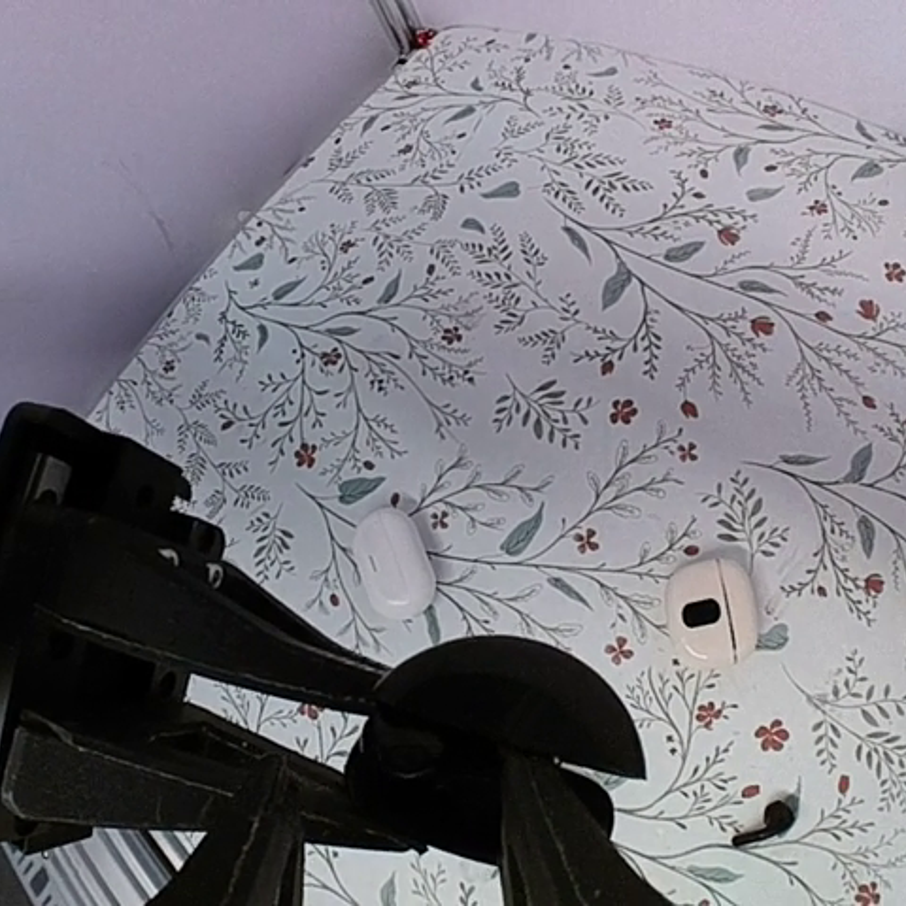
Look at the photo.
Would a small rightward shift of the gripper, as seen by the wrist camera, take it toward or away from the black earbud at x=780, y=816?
Toward.
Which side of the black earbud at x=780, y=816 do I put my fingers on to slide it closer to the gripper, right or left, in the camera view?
Right.
